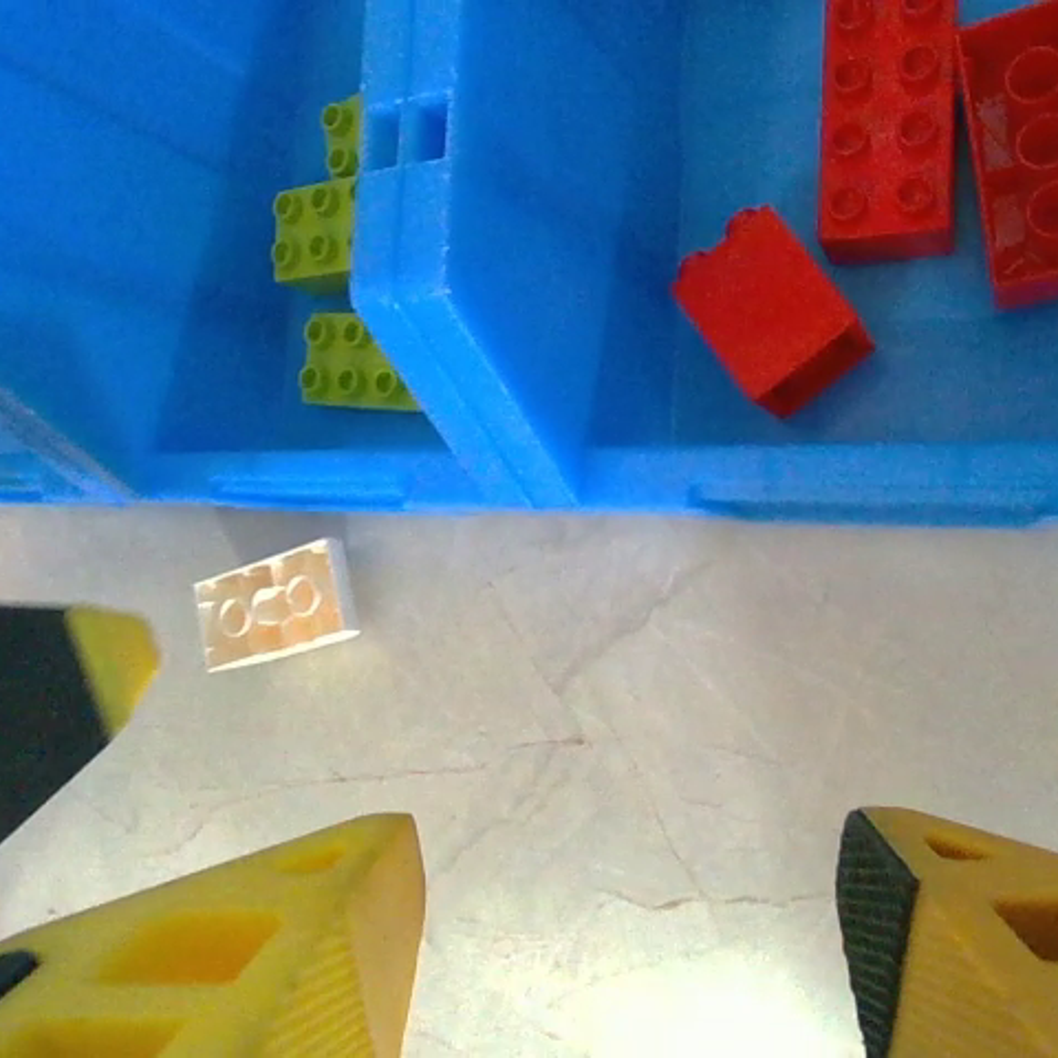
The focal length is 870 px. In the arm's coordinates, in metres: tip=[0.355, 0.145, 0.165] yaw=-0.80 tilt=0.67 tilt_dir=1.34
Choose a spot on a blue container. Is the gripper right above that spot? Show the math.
Blue container: at (563, 144)
Spot straight below the gripper: (852, 709)
Offset right in the picture: about -0.046 m
Offset up in the picture: about 0.129 m
Picture right, in the arm's axes = (cos(yaw), sin(yaw)) = (cos(-0.80), sin(-0.80)) = (0.697, -0.717)
Picture up, in the arm's axes = (-sin(yaw), cos(yaw)) = (0.717, 0.697)
Move = offset right * picture right + offset up * picture up = -0.046 * (0.697, -0.717) + 0.129 * (0.717, 0.697) = (0.060, 0.123) m
Goal = tip + move = (0.355, 0.145) + (0.060, 0.123) = (0.415, 0.268) m
Length of the move = sqrt(0.060^2 + 0.123^2) = 0.137 m
Lined up (within 0.02 m)? 0.137 >= 0.02, so no
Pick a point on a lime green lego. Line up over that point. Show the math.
Lime green lego: at (311, 252)
Spot straight below the gripper: (852, 709)
Offset right in the picture: about -0.164 m
Offset up in the picture: about 0.145 m
Picture right, in the arm's axes = (cos(yaw), sin(yaw)) = (cos(-0.80), sin(-0.80)) = (0.697, -0.717)
Picture up, in the arm's axes = (-sin(yaw), cos(yaw)) = (0.717, 0.697)
Move = offset right * picture right + offset up * picture up = -0.164 * (0.697, -0.717) + 0.145 * (0.717, 0.697) = (-0.010, 0.219) m
Goal = tip + move = (0.355, 0.145) + (-0.010, 0.219) = (0.345, 0.364) m
Length of the move = sqrt((-0.010)^2 + 0.219^2) = 0.219 m
Lined up before moving (within 0.02 m)? 0.219 >= 0.02, so no
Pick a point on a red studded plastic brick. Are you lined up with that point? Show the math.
Red studded plastic brick: at (1041, 82)
Spot straight below the gripper: (852, 709)
Offset right in the picture: about 0.054 m
Offset up in the picture: about 0.150 m
Picture right, in the arm's axes = (cos(yaw), sin(yaw)) = (cos(-0.80), sin(-0.80)) = (0.697, -0.717)
Picture up, in the arm's axes = (-sin(yaw), cos(yaw)) = (0.717, 0.697)
Move = offset right * picture right + offset up * picture up = 0.054 * (0.697, -0.717) + 0.150 * (0.717, 0.697) = (0.145, 0.066) m
Goal = tip + move = (0.355, 0.145) + (0.145, 0.066) = (0.500, 0.211) m
Length of the move = sqrt(0.145^2 + 0.066^2) = 0.159 m
Lined up (within 0.02 m)? 0.159 >= 0.02, so no
